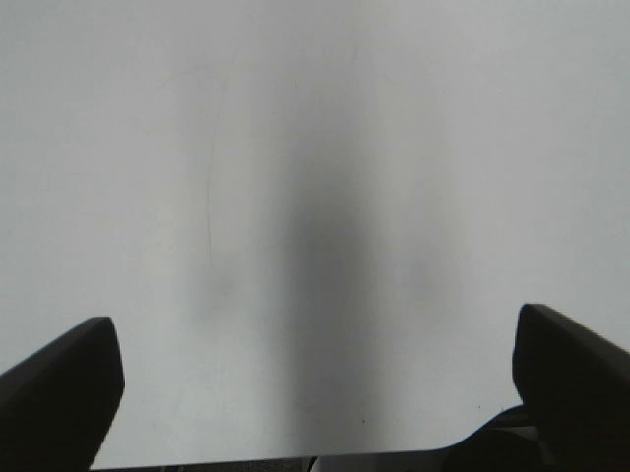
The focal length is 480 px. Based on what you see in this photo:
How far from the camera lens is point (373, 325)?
0.309m

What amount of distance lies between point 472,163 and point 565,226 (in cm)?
7.6

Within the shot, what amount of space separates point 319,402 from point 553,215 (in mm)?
197

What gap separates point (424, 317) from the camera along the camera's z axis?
0.313 m

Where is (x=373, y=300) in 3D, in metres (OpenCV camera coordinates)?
(0.039, 0.055, 0.311)

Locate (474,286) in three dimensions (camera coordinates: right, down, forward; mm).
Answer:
(106, 47, 318)

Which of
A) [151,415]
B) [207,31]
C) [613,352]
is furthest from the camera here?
[207,31]

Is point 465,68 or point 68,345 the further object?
point 465,68

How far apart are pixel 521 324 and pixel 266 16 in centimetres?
27.1

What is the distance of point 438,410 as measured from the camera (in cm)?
30.8

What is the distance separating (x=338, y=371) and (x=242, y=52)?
214 mm

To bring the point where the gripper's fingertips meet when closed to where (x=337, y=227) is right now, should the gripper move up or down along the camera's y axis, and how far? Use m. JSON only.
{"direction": "up", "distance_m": 0.023}

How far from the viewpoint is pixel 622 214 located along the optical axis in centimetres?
33.2

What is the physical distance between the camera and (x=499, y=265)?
1.055ft

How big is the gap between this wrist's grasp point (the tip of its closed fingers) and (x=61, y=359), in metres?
0.055

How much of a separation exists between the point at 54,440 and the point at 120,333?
0.707 feet

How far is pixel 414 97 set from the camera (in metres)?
0.327

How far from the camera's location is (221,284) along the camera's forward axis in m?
0.303

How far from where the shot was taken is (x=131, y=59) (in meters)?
0.312

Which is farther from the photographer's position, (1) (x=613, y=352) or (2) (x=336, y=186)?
(2) (x=336, y=186)

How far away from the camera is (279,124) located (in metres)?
0.317

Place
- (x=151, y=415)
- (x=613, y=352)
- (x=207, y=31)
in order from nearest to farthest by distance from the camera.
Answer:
(x=613, y=352) → (x=151, y=415) → (x=207, y=31)

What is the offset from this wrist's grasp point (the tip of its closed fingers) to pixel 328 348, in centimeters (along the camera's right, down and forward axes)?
(1.0, 5.2, 18.4)

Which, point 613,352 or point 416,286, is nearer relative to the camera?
point 613,352

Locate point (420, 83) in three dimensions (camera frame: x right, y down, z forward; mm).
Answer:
(72, -89, 328)

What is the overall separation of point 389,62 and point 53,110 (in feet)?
0.711

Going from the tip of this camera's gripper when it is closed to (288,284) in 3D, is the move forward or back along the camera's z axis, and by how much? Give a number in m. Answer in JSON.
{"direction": "forward", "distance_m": 0.186}
